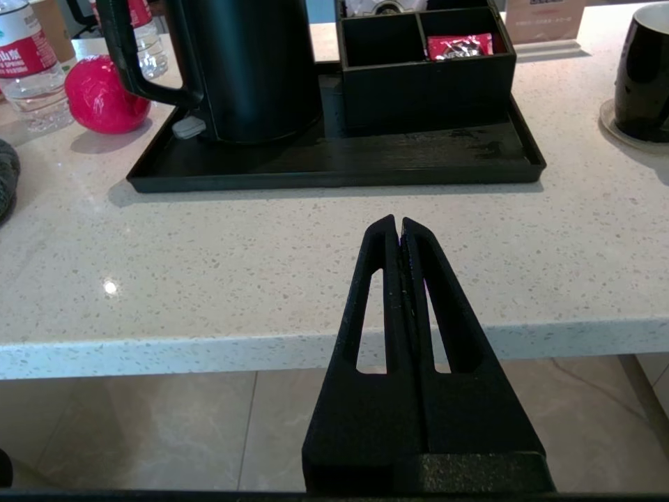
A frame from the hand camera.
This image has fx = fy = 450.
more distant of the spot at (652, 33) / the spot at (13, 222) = The spot at (13, 222).
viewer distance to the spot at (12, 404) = 128 centimetres.
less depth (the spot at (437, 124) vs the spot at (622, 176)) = The spot at (622, 176).
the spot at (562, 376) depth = 112 centimetres.
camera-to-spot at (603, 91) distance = 48 centimetres.
